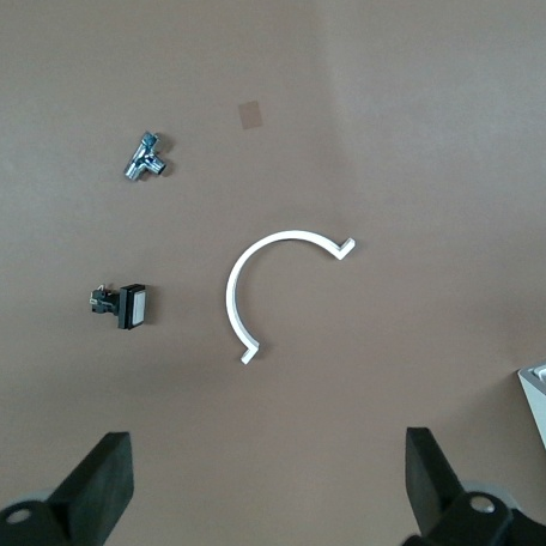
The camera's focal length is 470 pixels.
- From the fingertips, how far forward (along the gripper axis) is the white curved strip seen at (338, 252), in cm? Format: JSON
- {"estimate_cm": 38.6}
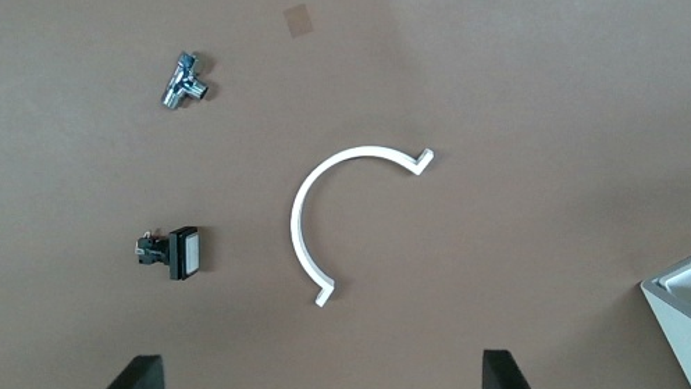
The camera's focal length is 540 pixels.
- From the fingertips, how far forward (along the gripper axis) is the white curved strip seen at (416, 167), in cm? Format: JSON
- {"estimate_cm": 38.6}
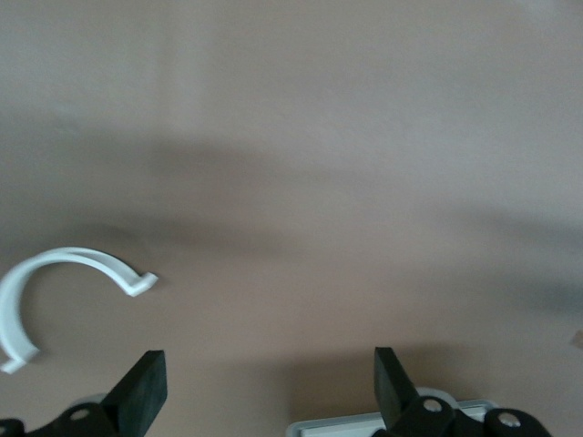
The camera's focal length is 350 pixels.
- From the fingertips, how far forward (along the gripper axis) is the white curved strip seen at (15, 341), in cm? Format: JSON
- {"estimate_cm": 22.6}
